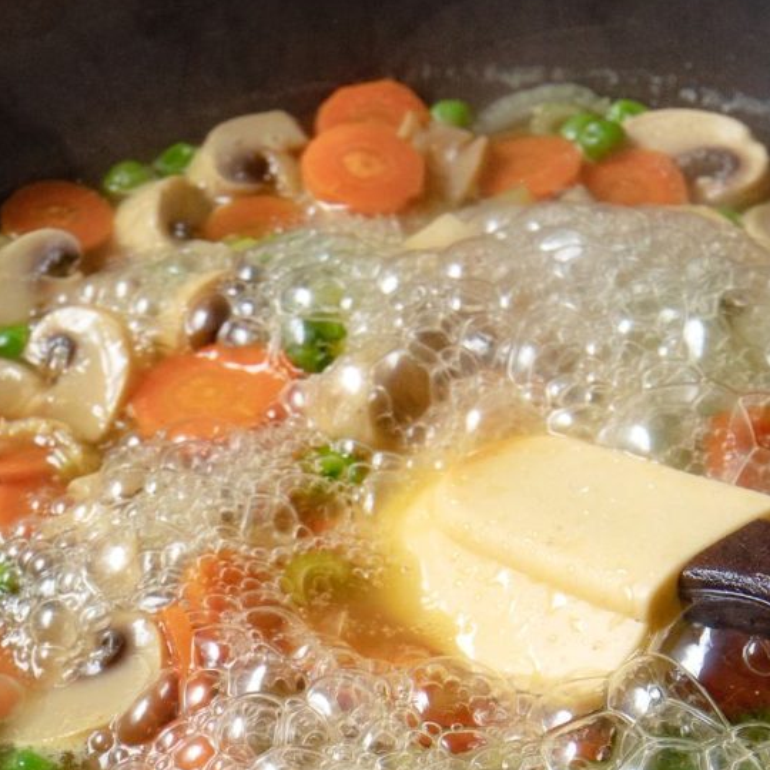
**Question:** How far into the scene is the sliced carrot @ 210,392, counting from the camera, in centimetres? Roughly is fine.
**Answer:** About 52 centimetres from the camera.

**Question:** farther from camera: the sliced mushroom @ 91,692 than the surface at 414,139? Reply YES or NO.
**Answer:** NO

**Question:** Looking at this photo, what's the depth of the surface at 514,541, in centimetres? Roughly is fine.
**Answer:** That's 45 centimetres.

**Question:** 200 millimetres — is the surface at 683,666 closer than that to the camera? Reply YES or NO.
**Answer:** NO

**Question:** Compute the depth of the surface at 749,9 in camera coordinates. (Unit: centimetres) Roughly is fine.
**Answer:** 61 centimetres from the camera.

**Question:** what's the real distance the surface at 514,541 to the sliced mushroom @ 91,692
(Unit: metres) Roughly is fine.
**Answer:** Roughly 0.08 metres in a straight line.

